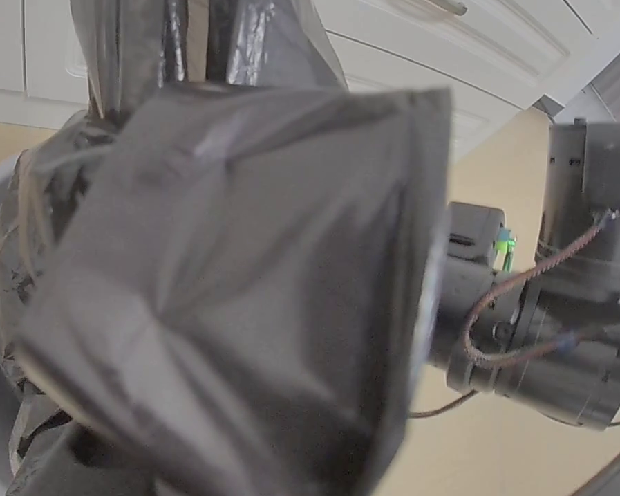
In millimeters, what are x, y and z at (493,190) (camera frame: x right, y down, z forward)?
(537, -136, 1052)

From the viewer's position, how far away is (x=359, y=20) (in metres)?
0.347

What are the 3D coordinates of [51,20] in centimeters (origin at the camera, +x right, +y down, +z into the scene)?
(-23.0, -20.7, 22.5)

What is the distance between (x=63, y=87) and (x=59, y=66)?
34 mm

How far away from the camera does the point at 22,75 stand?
0.270 meters

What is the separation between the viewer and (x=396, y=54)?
1.368 ft

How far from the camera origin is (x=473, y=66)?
18.83 inches

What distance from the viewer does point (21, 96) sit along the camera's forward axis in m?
0.303

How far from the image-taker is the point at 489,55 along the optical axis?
465 millimetres

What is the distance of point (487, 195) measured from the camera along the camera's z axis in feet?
3.311

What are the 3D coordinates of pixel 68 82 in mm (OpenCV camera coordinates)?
(-261, -178, 305)

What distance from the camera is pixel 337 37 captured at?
1.194ft

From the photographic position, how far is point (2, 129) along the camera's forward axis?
1.097ft
